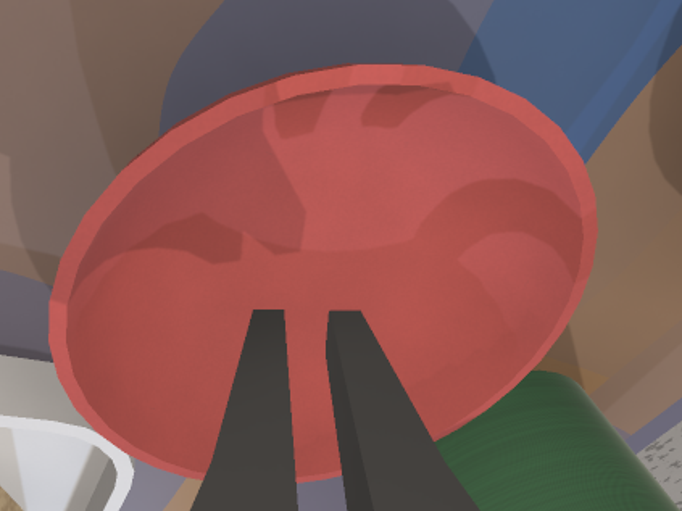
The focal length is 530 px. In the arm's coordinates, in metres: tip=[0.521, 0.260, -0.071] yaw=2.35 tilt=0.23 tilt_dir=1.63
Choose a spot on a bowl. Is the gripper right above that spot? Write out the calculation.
Bowl: at (315, 234)
Where the gripper would land: (284, 265)
Gap right in the picture ≈ 0.006 m
Gap up in the picture ≈ 0.009 m
Picture right, in the arm's axes = (cos(yaw), sin(yaw)) = (cos(2.35), sin(2.35)) = (-0.703, 0.711)
Picture up, in the arm's axes = (-sin(yaw), cos(yaw)) = (-0.711, -0.703)
Move = gap right · picture right + gap up · picture up = 0.006 · (-0.703, 0.711) + 0.009 · (-0.711, -0.703) = (-0.011, -0.002) m
New position = tip + move = (0.521, 0.260) + (-0.011, -0.002) = (0.510, 0.258) m
Length of the move = √((-0.011)² + (-0.002)²) = 0.011 m
Lined up (within 0.02 m)? 0.011 < 0.02, so yes
